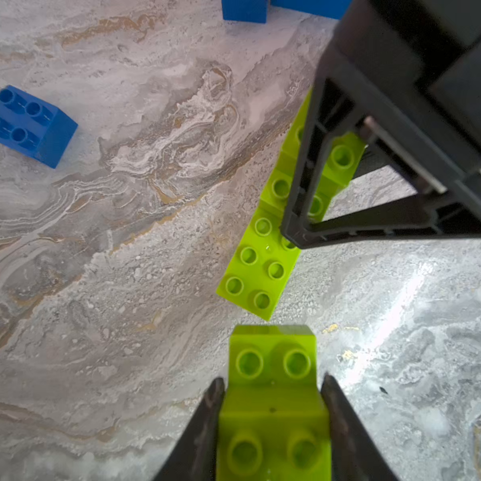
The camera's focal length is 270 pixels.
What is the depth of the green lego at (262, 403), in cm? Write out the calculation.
Physical size ≈ 3.0 cm
Opposite edges: (223, 403), (324, 403)
Apparent size = 324 - 223 = 101 px
Distance from the camera = focal length * physical size / apparent size = 270 * 3.0 / 101 = 8.0 cm
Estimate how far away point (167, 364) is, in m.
0.169
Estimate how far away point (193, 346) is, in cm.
17.2
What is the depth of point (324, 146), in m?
0.080
